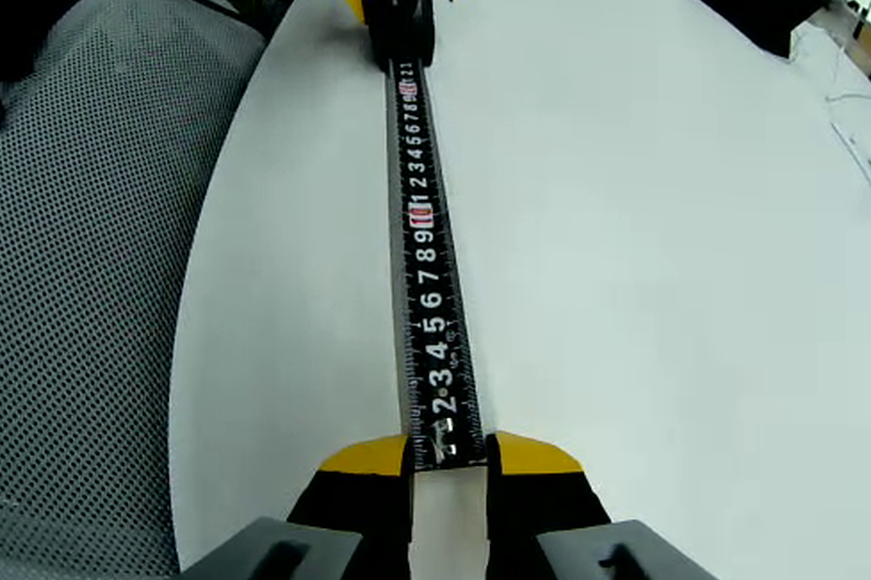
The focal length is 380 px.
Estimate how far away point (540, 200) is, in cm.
18.0
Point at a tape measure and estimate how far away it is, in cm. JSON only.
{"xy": [444, 427], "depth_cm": 11.9}
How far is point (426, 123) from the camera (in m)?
0.200
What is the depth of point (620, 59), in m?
0.245
